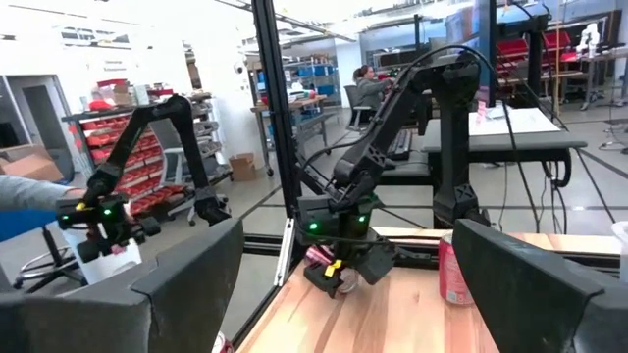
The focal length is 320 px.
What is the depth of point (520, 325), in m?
0.07
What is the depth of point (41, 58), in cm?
366.0
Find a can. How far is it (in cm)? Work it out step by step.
Location: (454, 290)
Edge pixels: (439, 243), (459, 304)
Span in pixels = √((459 - 439)² + (304 - 243)²) = 64 px
True span ≈ 11.2 cm
Distance from the camera = focal length × true span / span in pixels = 320 × 11.2 / 64 = 56.0 cm
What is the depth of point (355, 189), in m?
0.50
